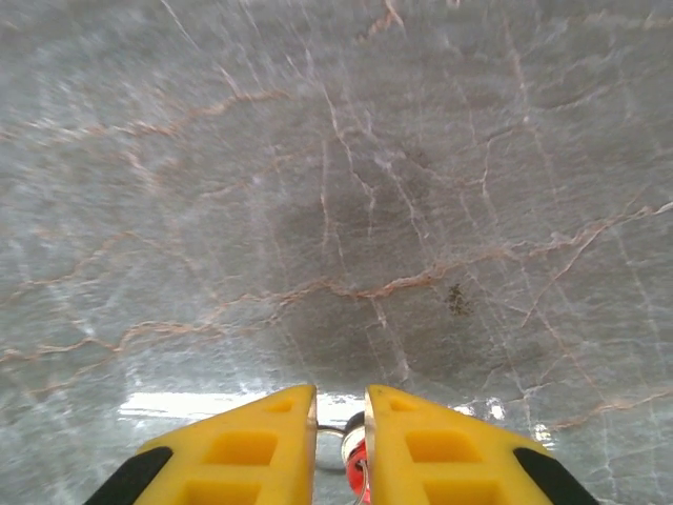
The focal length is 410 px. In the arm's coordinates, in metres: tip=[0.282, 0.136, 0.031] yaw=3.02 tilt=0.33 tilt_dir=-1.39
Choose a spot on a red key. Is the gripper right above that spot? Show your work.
Red key: at (358, 475)
Going straight down, the gripper lands at: (349, 368)
Offset right in the picture: about 0.003 m
Offset up in the picture: about -0.030 m
Picture right, in the arm's axes = (cos(yaw), sin(yaw)) = (cos(3.02), sin(3.02)) = (-0.993, 0.121)
Picture up, in the arm's axes = (-sin(yaw), cos(yaw)) = (-0.121, -0.993)
Move = offset right * picture right + offset up * picture up = 0.003 * (-0.993, 0.121) + (-0.030) * (-0.121, -0.993) = (0.001, 0.030) m
Goal = tip + move = (0.282, 0.136) + (0.001, 0.030) = (0.283, 0.166) m
Length of the move = sqrt(0.001^2 + 0.030^2) = 0.030 m
Lined up (within 0.02 m)? 0.030 >= 0.02, so no
